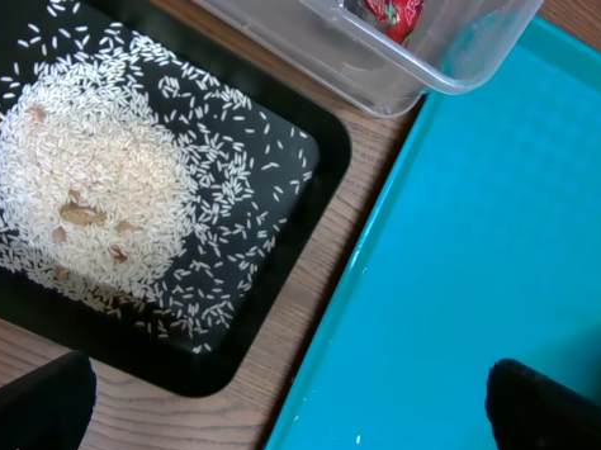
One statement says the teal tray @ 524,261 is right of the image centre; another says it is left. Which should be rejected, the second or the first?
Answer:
the second
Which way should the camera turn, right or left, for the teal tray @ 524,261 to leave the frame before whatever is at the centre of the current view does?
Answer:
left
